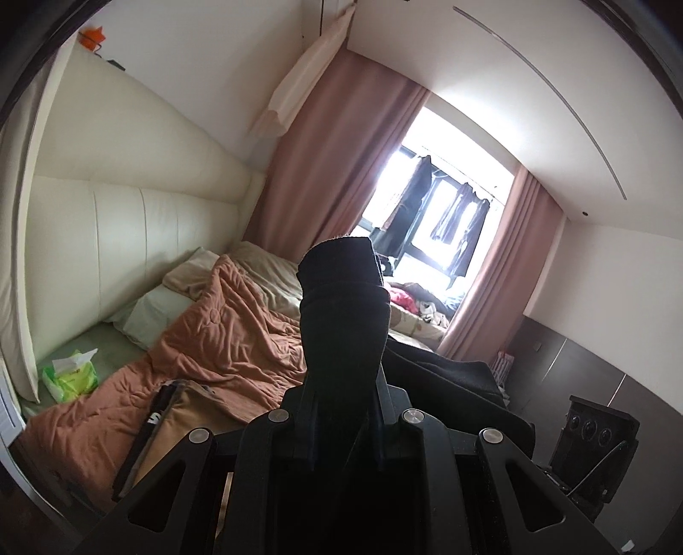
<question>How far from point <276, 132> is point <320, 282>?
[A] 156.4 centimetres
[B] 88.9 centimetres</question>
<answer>[A]</answer>
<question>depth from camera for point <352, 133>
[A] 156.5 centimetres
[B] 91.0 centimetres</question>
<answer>[A]</answer>
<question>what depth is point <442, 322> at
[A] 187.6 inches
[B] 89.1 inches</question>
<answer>[B]</answer>
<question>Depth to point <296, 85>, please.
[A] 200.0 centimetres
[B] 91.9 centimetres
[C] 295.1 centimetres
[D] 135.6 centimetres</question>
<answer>[B]</answer>
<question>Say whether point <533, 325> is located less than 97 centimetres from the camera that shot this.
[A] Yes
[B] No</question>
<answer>[B]</answer>
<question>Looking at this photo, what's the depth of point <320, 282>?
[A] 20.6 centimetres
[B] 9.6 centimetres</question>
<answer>[B]</answer>
